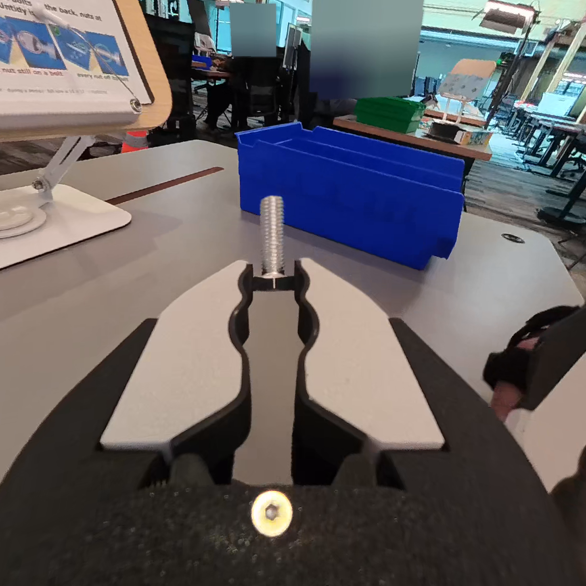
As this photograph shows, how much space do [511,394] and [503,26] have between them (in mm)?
2813

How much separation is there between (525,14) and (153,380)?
2.836 metres

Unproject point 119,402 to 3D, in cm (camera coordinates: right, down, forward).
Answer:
(-3.8, 2.3, 6.9)

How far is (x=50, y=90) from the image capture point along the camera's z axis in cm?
25.2

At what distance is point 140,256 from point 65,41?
0.193 meters

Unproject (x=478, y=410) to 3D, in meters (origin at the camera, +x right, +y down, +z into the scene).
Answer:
(0.039, 0.025, 0.072)

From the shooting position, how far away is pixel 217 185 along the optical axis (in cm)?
53.8

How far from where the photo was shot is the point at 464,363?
0.288 meters

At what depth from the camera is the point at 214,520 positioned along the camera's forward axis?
0.159ft

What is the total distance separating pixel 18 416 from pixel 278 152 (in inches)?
13.86

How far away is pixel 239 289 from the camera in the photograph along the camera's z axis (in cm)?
10.7

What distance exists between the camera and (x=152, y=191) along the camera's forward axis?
1.554 ft

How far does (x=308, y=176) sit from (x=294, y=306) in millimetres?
179

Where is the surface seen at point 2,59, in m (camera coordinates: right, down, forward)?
(-0.217, -0.174, 0.227)

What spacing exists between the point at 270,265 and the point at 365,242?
31.5 cm

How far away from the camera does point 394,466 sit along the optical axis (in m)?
0.061

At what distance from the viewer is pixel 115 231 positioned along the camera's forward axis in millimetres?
363

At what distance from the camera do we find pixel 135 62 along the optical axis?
1.050 feet
